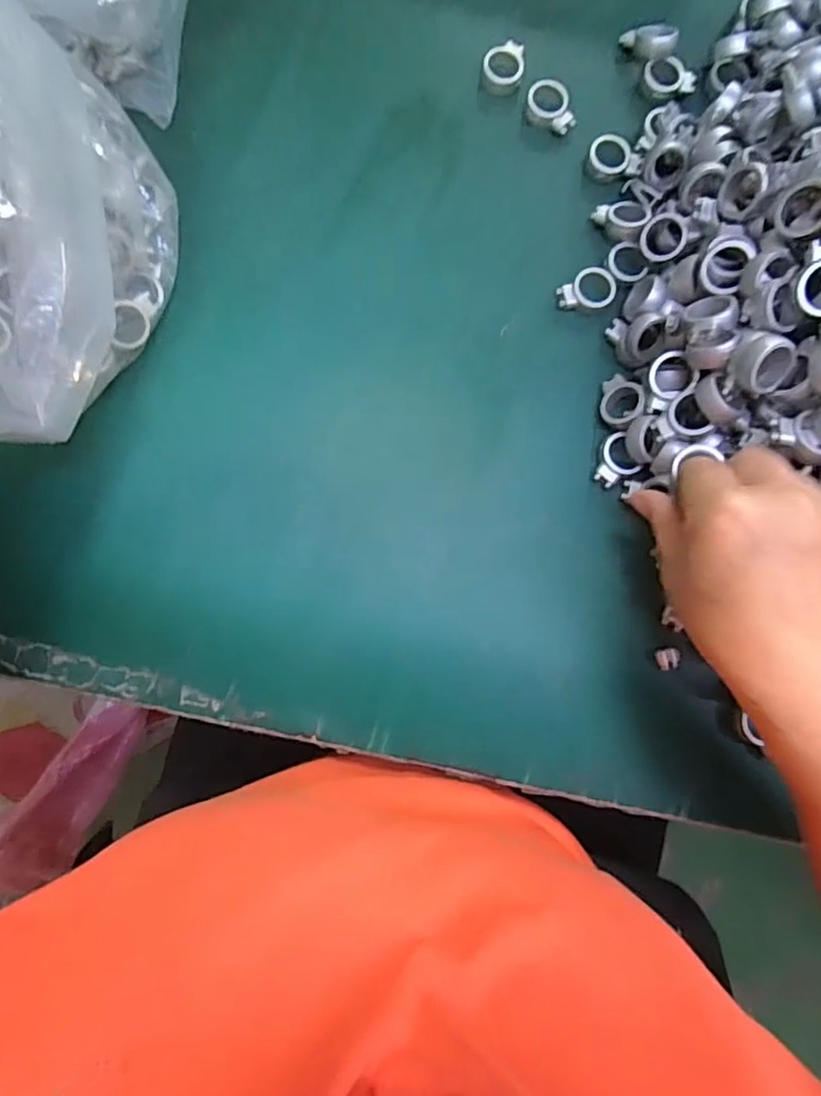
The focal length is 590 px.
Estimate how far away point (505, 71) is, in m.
0.368
